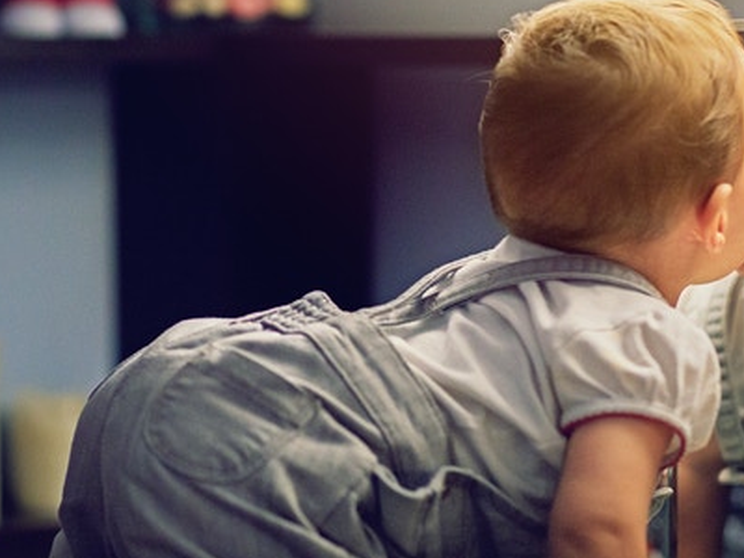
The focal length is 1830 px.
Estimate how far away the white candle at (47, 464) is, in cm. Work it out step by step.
Edges: (62, 393), (30, 523)
Real span ≈ 17.1 cm
Apparent span = √((62 − 30)² + (523 − 393)²) = 134 px
Depth = focal length × real span ÷ apparent span = 1830 × 17.1 ÷ 134 = 233.5 cm
